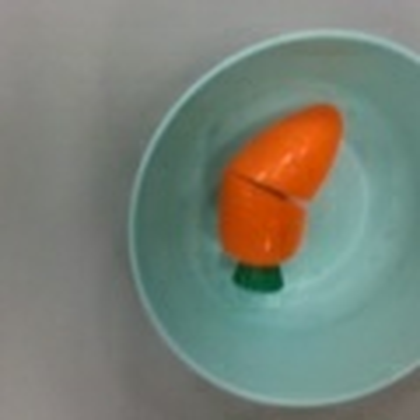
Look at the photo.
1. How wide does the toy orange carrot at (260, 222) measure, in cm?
I'd put it at 2.7 centimetres.
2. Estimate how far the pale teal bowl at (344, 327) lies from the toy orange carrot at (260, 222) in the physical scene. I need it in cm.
Roughly 6.3 centimetres.
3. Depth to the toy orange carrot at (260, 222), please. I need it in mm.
Estimated at 196 millimetres.
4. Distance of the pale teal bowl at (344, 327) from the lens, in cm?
The pale teal bowl at (344, 327) sits about 22.2 centimetres away.
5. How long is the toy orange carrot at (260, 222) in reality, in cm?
around 6.9 centimetres
